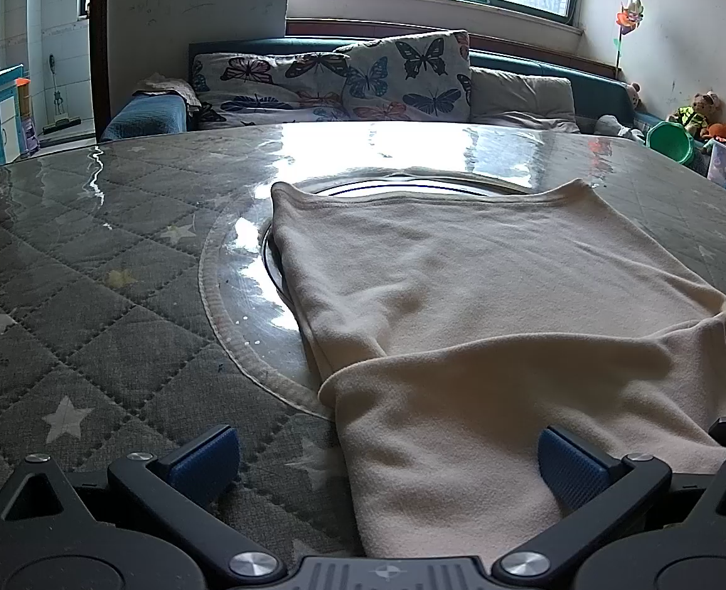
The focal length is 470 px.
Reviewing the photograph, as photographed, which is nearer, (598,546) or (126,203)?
(598,546)

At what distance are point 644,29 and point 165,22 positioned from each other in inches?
99.38

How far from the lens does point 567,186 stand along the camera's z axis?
1.296 feet

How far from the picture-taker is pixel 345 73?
1.664 m

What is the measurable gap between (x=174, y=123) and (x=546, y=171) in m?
1.047

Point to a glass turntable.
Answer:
(237, 265)

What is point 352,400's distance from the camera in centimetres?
15.5

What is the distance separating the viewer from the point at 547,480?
13.3 centimetres

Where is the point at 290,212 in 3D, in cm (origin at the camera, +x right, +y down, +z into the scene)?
(-5.0, -5.6, 31.3)

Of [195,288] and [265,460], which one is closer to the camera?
[265,460]

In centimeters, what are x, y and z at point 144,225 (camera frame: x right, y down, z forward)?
(-15.5, -5.0, 30.2)

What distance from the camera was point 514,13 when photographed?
7.868 ft

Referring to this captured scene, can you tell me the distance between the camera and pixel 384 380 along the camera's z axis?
16.0cm

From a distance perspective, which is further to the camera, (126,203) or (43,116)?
(43,116)

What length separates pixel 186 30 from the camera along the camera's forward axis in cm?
161.4

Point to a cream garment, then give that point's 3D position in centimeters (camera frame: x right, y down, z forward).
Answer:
(482, 315), at (6.3, 1.1, 24.1)

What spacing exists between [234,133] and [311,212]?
251 mm

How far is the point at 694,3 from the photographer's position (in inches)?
64.35

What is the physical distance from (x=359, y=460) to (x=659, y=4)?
2.962 metres

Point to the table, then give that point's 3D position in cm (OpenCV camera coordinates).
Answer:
[42, 284], at (-19.5, -0.9, 23.4)
